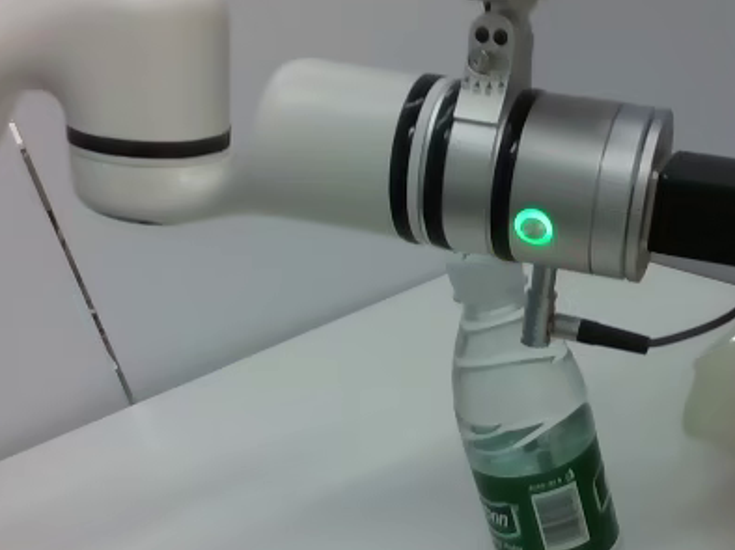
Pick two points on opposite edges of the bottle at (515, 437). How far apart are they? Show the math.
Actual size ~ 5.8 cm
Endpoints: (465, 450), (591, 418)
Apparent size = sqrt((591 - 465)**2 + (450 - 418)**2) = 130 px
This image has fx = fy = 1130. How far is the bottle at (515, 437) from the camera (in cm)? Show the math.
Distance = focal length * actual size / apparent size = 1130 * 5.8 / 130 = 50.4 cm
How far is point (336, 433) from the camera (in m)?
0.782
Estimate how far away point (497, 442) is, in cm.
48.9
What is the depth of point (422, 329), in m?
0.926
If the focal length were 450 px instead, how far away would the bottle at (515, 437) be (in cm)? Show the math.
Distance = focal length * actual size / apparent size = 450 * 5.8 / 130 = 20.1 cm
